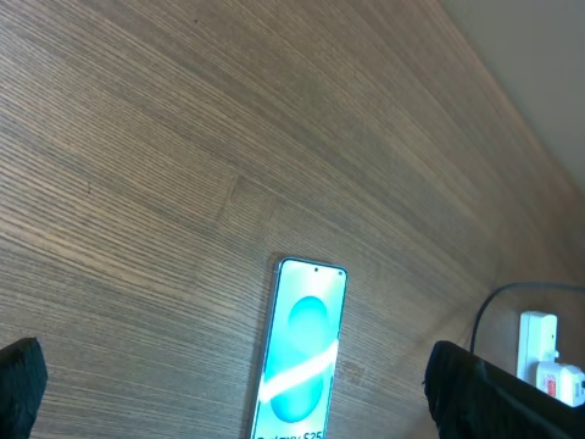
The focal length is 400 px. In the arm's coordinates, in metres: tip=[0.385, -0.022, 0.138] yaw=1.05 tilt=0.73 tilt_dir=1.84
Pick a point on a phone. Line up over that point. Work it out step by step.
Phone: at (310, 282)
Going straight down, the gripper lands at: (97, 286)
Offset right in the picture: about 0.153 m
Offset up in the picture: about -0.004 m
Picture right, in the arm's axes = (cos(yaw), sin(yaw)) = (cos(1.05), sin(1.05)) = (0.498, 0.867)
Picture up, in the arm's axes = (-sin(yaw), cos(yaw)) = (-0.867, 0.498)
Move = offset right * picture right + offset up * picture up = 0.153 * (0.498, 0.867) + (-0.004) * (-0.867, 0.498) = (0.080, 0.131) m
Target = tip + move = (0.385, -0.022) + (0.080, 0.131) = (0.465, 0.109) m
Length of the move = sqrt(0.080^2 + 0.131^2) = 0.153 m
Lined up to begin with (within 0.02 m)? 0.153 >= 0.02, so no
